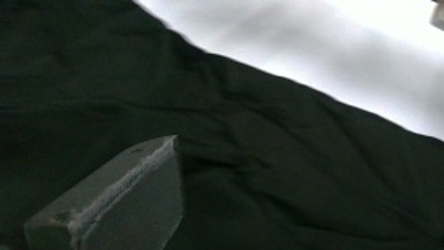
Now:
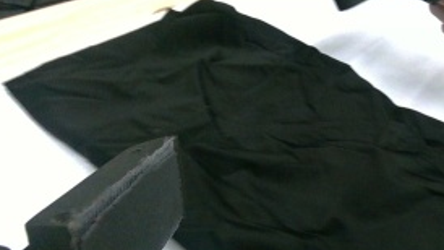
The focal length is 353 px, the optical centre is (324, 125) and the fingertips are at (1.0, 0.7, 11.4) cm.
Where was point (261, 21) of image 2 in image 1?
out of view
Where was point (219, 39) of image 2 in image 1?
out of view
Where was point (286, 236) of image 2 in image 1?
out of view
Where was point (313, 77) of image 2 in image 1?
[72, 16]
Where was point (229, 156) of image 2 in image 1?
out of view
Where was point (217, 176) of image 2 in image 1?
out of view
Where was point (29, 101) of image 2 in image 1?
out of view
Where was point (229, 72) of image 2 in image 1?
out of view
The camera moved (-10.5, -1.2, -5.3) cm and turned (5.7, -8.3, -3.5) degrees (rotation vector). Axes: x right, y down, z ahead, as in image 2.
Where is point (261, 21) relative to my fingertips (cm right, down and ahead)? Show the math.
In image 1: out of view, so can't triangulate
Depth by eye ~ 30.9 cm
Right of the camera = (x - centre x) * depth / focal length = (261 - 324) * 30.9 / 353 = -5.5 cm
Down from the camera = (y - centre y) * depth / focal length = (21 - 125) * 30.9 / 353 = -9.1 cm
From the fingertips = (right, down, depth) - fingertips = (-5.5, -9.1, 30.9) - (1.0, 0.7, 11.4) = (-6.5, -9.8, 19.5) cm
Between the fingers? no
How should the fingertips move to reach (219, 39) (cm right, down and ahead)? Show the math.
In image 1: out of view, so can't triangulate
Depth by eye ~ 29.5 cm
Right of the camera = (x - centre x) * depth / focal length = (219 - 324) * 29.5 / 353 = -8.8 cm
Down from the camera = (y - centre y) * depth / focal length = (39 - 125) * 29.5 / 353 = -7.2 cm
From the fingertips = (right, down, depth) - fingertips = (-8.8, -7.2, 29.5) - (1.0, 0.7, 11.4) = (-9.8, -7.9, 18.1) cm
Between the fingers? no
